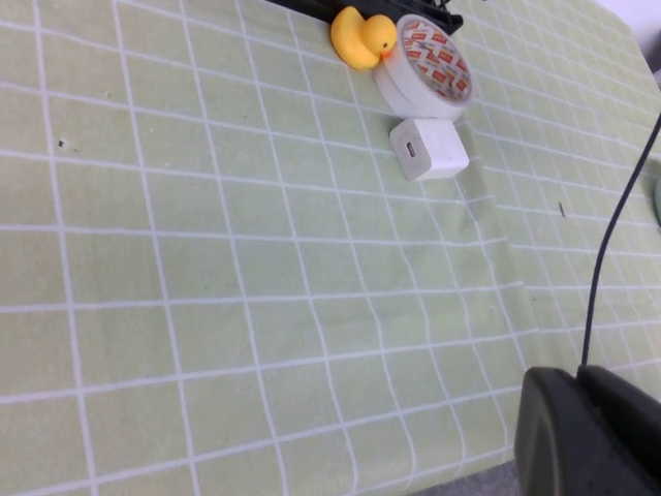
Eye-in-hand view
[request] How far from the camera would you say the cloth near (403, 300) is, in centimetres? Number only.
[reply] 43.6
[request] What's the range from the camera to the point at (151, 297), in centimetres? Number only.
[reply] 31.8
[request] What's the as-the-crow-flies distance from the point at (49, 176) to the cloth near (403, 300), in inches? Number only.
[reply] 9.4
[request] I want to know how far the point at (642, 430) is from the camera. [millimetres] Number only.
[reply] 89
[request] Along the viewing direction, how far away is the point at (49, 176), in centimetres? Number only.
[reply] 31.1
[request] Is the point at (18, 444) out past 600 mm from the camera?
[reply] no
